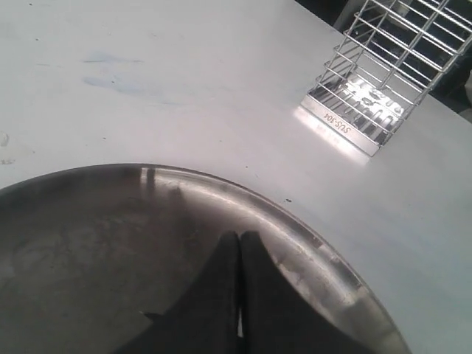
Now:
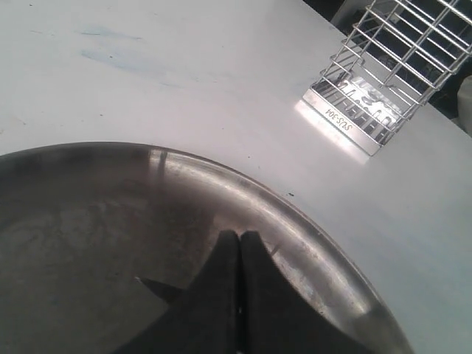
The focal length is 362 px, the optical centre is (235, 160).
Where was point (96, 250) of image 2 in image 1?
[102, 265]
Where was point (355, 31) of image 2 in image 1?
[346, 37]
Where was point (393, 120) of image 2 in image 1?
[395, 119]
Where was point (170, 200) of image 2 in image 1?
[170, 214]
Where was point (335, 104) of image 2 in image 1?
[333, 108]
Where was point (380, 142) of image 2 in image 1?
[379, 143]
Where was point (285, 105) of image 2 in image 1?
[284, 112]
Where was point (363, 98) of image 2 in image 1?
[363, 99]
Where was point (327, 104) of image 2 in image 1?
[324, 109]
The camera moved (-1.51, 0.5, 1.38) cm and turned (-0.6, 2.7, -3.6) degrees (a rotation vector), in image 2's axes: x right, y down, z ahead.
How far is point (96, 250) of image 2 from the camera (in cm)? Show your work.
Same point in image 1: (102, 265)
Lens distortion: small
Corrected for the turn = (102, 265) rotated by (0.6, -2.7, 3.6) degrees = (76, 254)
Disparity in x = 76 − 96 = -20 px
Pixels from centre = 76 − 235 = -159 px
Depth = (focal length × move right − pixels from centre × move ahead) ÷ disparity = (362 × (-1.51) − (-159) × 1.38) ÷ (-20) = (-546.62 − (-219.42)) ÷ (-20) = -327.2 ÷ (-20) = 16.4 cm
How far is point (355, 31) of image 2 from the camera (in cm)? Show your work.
Same point in image 1: (346, 37)
Lens distortion: small
Corrected for the turn = (346, 37) rotated by (0.6, -2.7, 3.6) degrees = (335, 41)
Disparity in x = 335 − 355 = -20 px
Pixels from centre = 335 − 235 = 100 px
Depth = (focal length × move right − pixels from centre × move ahead) ÷ disparity = (362 × (-1.51) − 100 × 1.38) ÷ (-20) = (-546.62 − 138) ÷ (-20) = -684.62 ÷ (-20) = 34.2 cm
